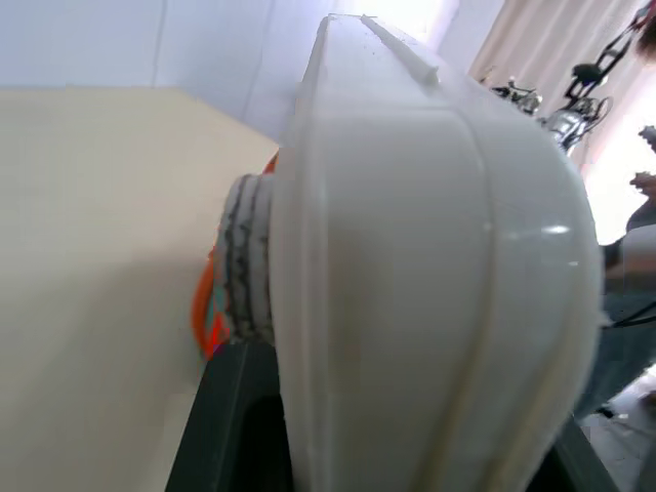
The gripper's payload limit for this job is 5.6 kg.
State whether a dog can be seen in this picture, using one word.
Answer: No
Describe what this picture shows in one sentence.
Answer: A large glossy white rounded part fills the middle of a close-up view, with a pale tabletop on the left and a bright curtain, metal equipment and part of a person on the right.
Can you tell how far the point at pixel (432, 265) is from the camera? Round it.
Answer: 0.06 meters
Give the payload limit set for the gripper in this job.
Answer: 5.6 kg
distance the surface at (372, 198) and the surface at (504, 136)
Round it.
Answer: 0.03 meters
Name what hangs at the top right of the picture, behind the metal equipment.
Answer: A pale curtain
